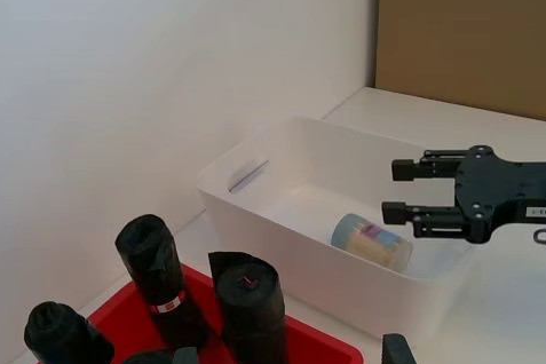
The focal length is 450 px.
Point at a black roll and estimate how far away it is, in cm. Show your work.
Location: (248, 291)
Opposite edges: (223, 339), (284, 328)
Span in pixels = √((284 - 223)² + (339 - 328)²) = 62 px
Actual span ≈ 4.6 cm
Depth = focal length · actual span / span in pixels = 450 · 4.6 / 62 = 33.4 cm
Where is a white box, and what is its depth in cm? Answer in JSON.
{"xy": [276, 196], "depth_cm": 64.5}
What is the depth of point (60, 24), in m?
0.417
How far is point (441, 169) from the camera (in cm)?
38.1
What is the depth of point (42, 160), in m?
0.445
